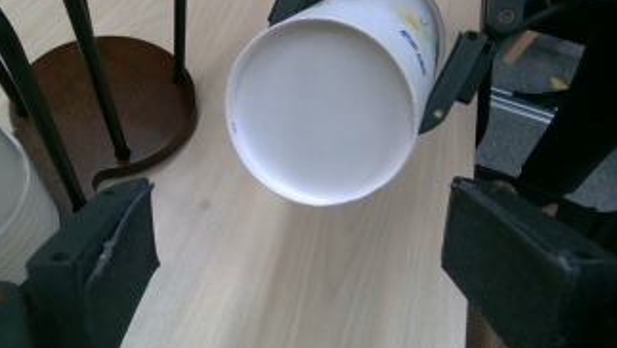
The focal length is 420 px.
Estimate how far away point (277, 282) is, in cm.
21.2
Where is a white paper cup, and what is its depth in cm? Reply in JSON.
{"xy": [331, 79], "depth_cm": 10.8}
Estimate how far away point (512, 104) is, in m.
1.274
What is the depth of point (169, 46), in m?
0.296
